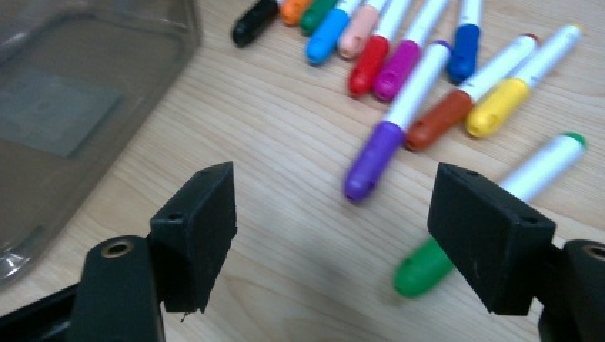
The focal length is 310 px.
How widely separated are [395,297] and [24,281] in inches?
6.35

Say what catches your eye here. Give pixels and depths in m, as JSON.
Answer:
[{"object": "green-capped marker", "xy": [427, 268], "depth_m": 0.127}]

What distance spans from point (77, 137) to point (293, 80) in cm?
13.0

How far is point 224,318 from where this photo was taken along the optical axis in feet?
0.42

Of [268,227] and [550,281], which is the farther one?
[268,227]

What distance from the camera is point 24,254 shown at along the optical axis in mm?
140

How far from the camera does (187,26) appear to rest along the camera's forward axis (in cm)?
22.8

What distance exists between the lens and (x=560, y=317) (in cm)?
6.0

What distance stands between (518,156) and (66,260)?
0.24 m

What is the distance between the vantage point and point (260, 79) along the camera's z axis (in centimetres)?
20.1

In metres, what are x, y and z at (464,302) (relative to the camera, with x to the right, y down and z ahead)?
(0.070, 0.057, 0.133)

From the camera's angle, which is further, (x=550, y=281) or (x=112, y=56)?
(x=112, y=56)

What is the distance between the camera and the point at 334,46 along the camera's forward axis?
0.21 m

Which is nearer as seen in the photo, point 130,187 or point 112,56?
point 130,187

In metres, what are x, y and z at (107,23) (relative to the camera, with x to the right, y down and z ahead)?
(-0.144, -0.109, 0.228)

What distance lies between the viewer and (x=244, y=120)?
0.18 metres

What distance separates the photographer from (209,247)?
0.08 metres

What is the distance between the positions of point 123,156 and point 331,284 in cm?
12.9
